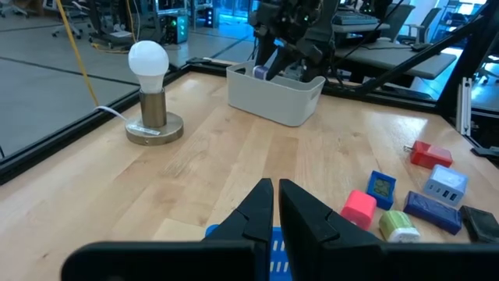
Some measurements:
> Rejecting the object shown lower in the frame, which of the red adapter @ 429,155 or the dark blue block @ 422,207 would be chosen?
the red adapter
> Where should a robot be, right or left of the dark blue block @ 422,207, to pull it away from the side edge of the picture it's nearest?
left
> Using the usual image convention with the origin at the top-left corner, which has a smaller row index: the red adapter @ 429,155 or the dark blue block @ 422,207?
the red adapter
